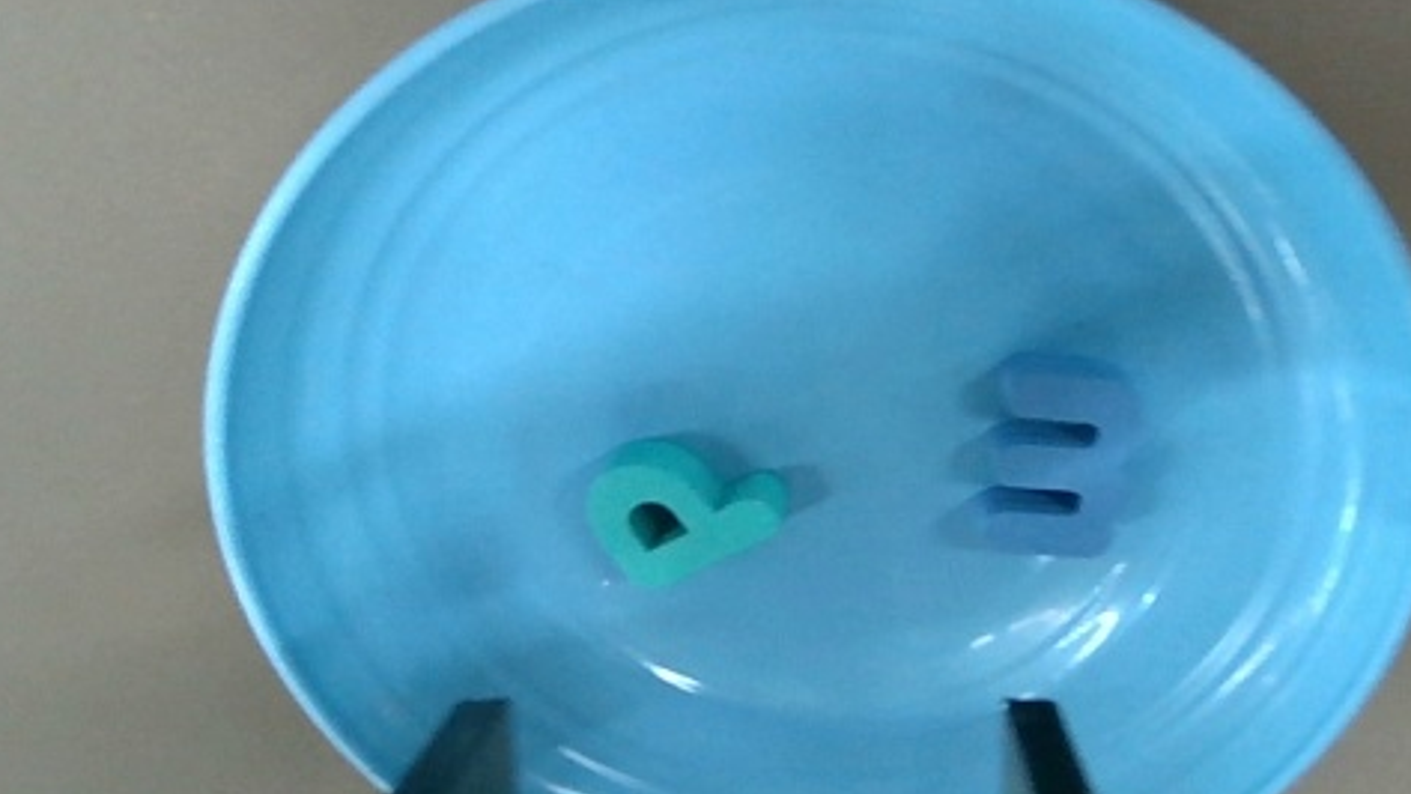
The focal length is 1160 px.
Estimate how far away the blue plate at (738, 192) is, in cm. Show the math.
Actual size ≈ 18.8 cm
Edge pixels: (276, 659), (1373, 199)
Size in the image = √((1373 - 276)² + (659 - 199)²) = 1190 px
Depth = focal length × actual size / size in the image = 1160 × 18.8 / 1190 = 18.3 cm
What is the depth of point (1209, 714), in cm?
21.2
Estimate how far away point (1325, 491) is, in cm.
19.2
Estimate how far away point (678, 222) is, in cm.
18.3
